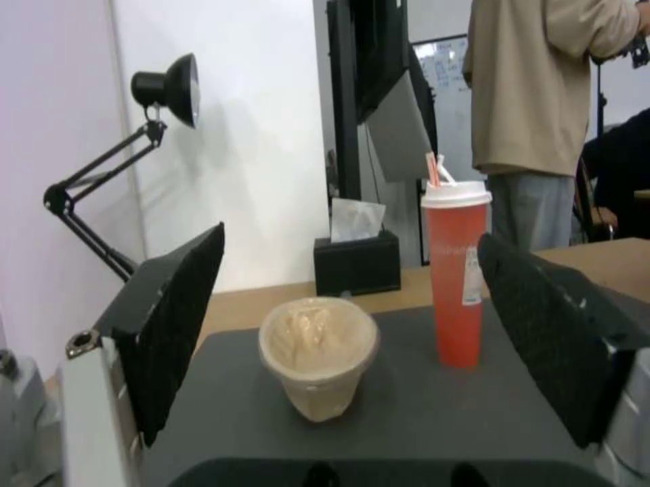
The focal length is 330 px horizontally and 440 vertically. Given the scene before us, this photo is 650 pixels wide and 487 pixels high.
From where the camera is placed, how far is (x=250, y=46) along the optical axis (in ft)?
2.878

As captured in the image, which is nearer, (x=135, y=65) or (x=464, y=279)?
(x=464, y=279)

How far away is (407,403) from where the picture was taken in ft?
1.334

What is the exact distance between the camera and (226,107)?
35.29 inches

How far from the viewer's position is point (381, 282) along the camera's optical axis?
78.1 centimetres

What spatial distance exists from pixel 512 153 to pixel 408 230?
201.4cm

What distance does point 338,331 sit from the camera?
0.493 meters

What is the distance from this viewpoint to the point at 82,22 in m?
0.848

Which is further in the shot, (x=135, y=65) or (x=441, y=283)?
(x=135, y=65)

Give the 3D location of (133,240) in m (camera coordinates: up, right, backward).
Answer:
(0.010, -0.536, -0.912)

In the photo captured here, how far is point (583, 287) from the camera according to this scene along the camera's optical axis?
0.283ft

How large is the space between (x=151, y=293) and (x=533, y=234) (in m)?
1.409

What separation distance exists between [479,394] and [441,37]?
315.9 cm

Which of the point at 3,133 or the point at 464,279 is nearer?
the point at 464,279

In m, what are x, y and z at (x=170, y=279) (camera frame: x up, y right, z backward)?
(-0.007, -0.043, -0.092)

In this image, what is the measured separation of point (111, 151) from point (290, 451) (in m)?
0.661

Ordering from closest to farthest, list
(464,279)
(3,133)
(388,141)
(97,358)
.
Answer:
(97,358) < (464,279) < (3,133) < (388,141)

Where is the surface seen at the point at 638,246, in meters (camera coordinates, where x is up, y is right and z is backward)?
(-0.003, 0.821, -0.849)

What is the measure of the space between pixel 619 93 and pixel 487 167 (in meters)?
2.330

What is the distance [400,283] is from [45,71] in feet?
3.349

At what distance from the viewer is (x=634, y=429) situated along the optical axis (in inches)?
2.78

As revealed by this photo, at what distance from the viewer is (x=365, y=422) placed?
0.384 meters

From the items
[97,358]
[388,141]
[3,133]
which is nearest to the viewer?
[97,358]
